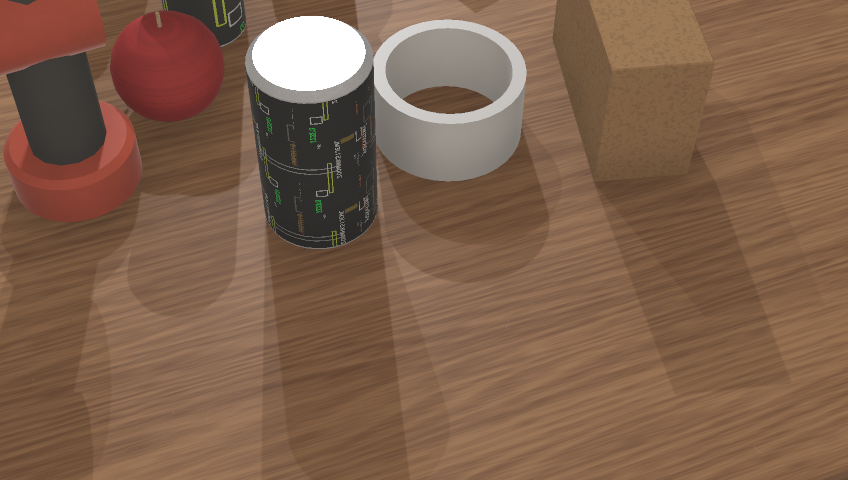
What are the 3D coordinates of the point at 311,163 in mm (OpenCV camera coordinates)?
(-59, -40, 648)

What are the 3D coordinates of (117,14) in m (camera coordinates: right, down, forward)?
(-0.209, -0.154, 0.840)

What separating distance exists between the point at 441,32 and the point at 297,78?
0.17m

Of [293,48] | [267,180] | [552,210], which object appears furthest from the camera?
[552,210]

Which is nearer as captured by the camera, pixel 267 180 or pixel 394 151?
pixel 267 180

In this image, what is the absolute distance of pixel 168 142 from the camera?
0.76 meters

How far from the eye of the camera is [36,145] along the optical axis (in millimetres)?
693

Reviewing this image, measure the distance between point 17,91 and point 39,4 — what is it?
0.07 metres

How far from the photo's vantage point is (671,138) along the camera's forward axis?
721 mm

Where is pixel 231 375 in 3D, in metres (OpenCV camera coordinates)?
(-0.101, 0.071, 0.650)

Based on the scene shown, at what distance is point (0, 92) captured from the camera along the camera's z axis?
0.79 metres

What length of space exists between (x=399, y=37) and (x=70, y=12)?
21.0 centimetres

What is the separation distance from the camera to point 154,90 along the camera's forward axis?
730 millimetres

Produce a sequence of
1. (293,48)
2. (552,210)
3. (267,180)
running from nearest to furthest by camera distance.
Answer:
(293,48) < (267,180) < (552,210)

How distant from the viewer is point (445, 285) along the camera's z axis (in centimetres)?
69.0

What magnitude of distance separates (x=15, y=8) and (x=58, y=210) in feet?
0.44

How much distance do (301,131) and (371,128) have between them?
0.05m

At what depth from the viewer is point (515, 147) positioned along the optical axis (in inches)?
29.83

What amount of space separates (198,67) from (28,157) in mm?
111

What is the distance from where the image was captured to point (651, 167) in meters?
0.74

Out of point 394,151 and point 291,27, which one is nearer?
point 291,27

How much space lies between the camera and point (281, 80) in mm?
619
